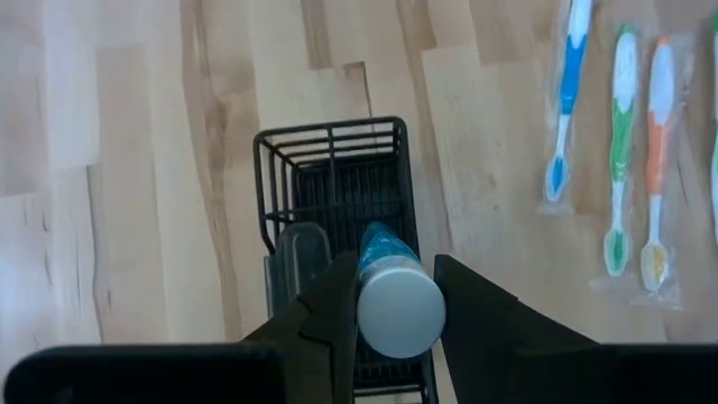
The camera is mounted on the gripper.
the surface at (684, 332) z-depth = 0.248 m
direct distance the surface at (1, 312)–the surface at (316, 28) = 0.338 m
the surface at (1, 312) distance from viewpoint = 0.283 m
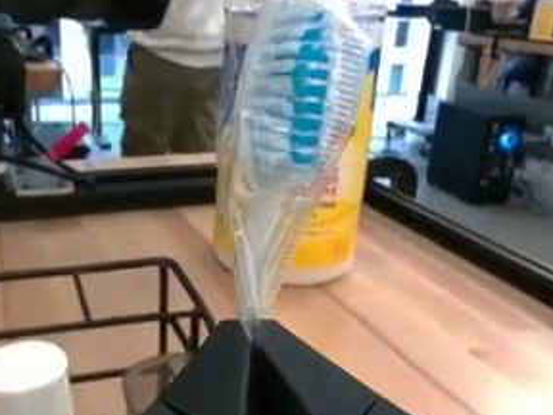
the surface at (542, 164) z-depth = 3.552 m
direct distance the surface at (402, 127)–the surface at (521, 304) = 3.920 m
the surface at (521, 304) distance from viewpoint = 0.448 m
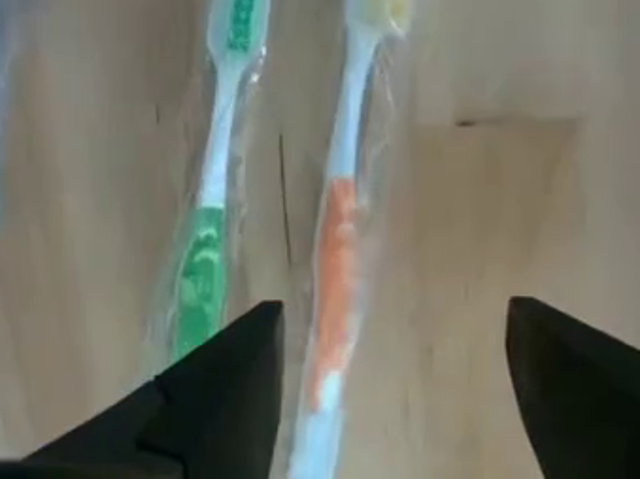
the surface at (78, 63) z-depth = 0.148 m
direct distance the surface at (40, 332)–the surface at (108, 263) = 0.027 m
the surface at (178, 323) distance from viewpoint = 0.163 m
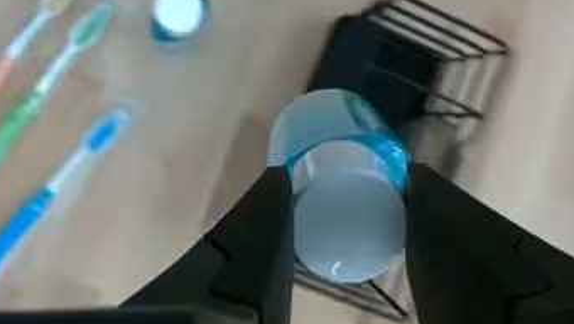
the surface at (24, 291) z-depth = 0.353 m
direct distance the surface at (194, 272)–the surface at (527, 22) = 0.390 m
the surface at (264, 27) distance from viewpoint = 0.357 m
